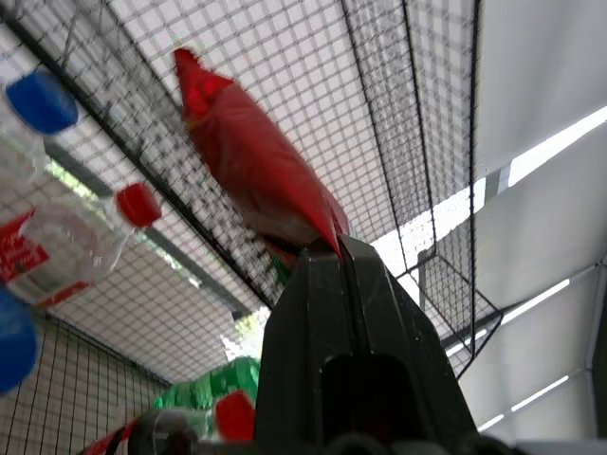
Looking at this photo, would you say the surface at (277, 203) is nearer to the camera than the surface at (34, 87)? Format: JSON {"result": true}
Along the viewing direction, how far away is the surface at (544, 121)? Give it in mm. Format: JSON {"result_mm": 869}
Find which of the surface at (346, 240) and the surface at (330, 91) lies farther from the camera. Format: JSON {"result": "surface at (330, 91)"}
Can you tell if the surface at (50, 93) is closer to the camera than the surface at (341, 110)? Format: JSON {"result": true}
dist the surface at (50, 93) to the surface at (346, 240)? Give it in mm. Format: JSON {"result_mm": 197}
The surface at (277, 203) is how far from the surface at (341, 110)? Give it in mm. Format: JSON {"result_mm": 578}
